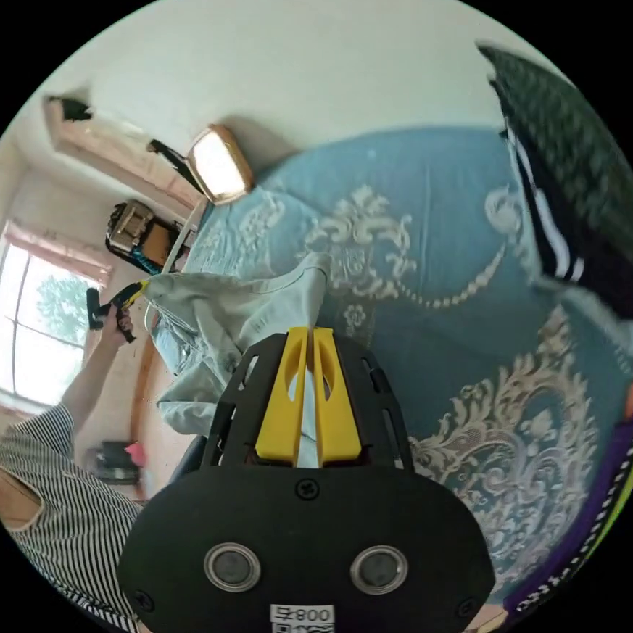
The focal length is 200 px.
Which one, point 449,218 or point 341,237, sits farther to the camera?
point 341,237

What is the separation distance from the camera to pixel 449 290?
25.0cm

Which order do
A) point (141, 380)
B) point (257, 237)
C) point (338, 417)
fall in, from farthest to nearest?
1. point (141, 380)
2. point (257, 237)
3. point (338, 417)

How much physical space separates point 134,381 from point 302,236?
10.936ft

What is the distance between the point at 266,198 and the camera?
61.1 cm

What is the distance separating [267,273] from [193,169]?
801 millimetres

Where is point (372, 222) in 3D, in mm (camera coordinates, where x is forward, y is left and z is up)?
(356, -105, 176)

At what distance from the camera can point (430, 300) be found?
26.2 centimetres

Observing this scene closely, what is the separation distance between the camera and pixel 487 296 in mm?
217

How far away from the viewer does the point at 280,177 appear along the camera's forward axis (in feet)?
1.977

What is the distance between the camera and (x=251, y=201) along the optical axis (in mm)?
669

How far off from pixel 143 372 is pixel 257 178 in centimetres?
309.8

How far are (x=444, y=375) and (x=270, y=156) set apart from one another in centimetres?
89.0

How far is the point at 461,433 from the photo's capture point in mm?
185

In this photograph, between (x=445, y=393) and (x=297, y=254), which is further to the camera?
(x=297, y=254)

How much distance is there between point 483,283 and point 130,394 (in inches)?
147.09

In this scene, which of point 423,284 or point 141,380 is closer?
point 423,284

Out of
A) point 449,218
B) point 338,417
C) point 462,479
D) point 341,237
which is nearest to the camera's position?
point 338,417

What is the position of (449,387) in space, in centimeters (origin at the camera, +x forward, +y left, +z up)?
(21.3, -16.8, -8.5)

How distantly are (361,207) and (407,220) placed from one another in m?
0.108

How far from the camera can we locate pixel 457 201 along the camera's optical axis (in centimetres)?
27.0

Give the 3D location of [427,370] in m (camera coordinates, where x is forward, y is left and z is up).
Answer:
(0.236, -0.145, -0.068)

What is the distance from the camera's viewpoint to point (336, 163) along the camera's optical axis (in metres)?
0.464
